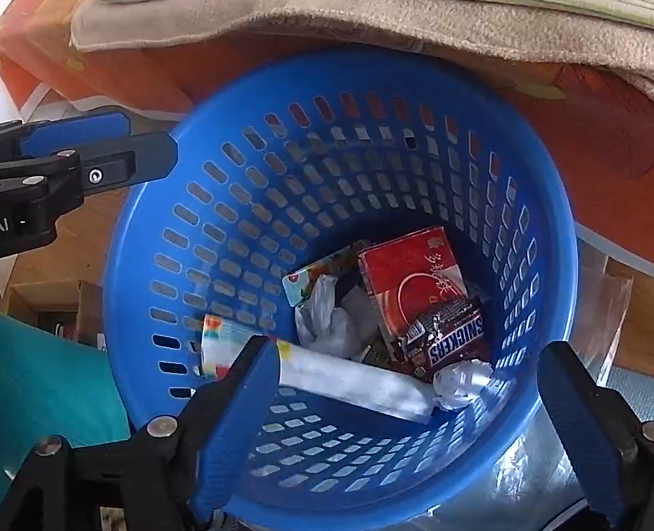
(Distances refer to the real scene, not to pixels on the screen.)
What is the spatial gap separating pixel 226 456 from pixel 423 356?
0.28 metres

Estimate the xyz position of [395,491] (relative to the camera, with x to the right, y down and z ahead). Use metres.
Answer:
(0.024, 0.094, 0.158)

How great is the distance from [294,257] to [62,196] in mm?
295

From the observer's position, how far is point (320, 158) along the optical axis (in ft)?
1.03

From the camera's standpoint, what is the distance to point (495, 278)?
1.101ft

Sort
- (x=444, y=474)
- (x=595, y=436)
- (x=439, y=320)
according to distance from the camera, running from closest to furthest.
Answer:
(x=595, y=436)
(x=444, y=474)
(x=439, y=320)

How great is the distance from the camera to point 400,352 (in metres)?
0.35

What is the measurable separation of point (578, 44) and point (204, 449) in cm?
16.0

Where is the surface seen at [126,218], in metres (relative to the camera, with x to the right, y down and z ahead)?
(-0.125, -0.026, 0.243)

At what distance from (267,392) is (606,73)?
0.15 metres

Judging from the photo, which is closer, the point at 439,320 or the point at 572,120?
the point at 572,120

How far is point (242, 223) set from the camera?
0.33 meters

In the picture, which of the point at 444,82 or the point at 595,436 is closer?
the point at 595,436

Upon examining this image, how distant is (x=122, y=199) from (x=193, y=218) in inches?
17.52

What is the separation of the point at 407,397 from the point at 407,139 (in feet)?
0.67

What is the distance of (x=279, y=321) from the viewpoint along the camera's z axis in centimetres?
40.4

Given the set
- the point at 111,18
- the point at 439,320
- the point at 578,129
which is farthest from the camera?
the point at 439,320

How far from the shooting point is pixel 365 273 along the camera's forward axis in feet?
1.17

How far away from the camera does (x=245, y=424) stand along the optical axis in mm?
95

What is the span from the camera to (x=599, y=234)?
25.4 cm

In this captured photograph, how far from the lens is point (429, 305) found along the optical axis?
1.148 feet

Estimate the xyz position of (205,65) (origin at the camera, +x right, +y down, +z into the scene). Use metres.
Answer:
(-0.093, -0.140, 0.278)

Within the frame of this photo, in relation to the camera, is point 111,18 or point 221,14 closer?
point 221,14
